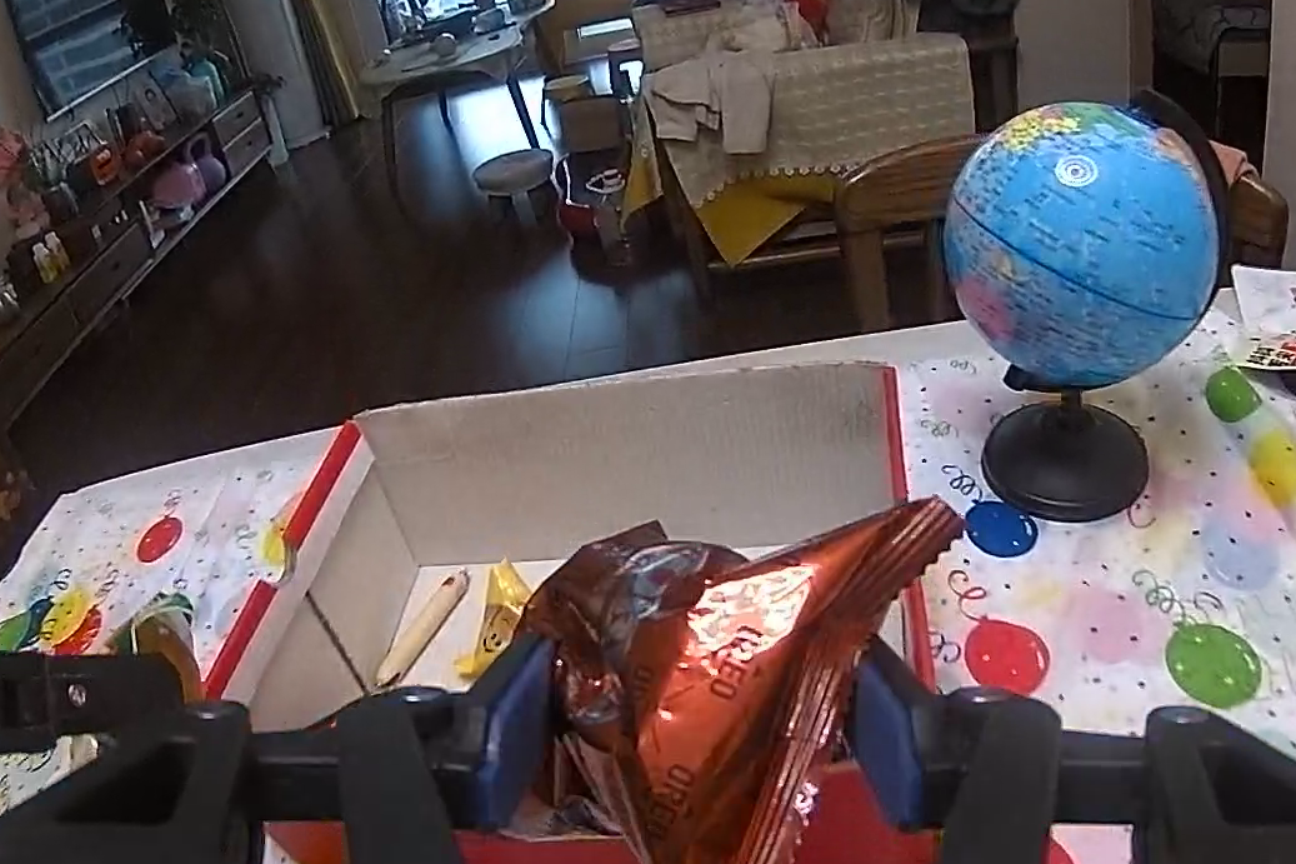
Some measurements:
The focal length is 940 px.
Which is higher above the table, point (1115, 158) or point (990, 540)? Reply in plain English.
Point (1115, 158) is higher.
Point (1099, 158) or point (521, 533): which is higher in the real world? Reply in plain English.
It's point (1099, 158).
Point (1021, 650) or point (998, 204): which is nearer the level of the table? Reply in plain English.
It's point (1021, 650).
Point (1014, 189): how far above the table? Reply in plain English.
Its height is 180 millimetres.
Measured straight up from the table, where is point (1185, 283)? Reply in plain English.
It's 141 millimetres up.
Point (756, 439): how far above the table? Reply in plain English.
It's 69 millimetres up.
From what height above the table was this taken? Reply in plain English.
The camera is at 349 millimetres.
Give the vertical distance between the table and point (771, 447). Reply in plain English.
Its height is 63 millimetres.
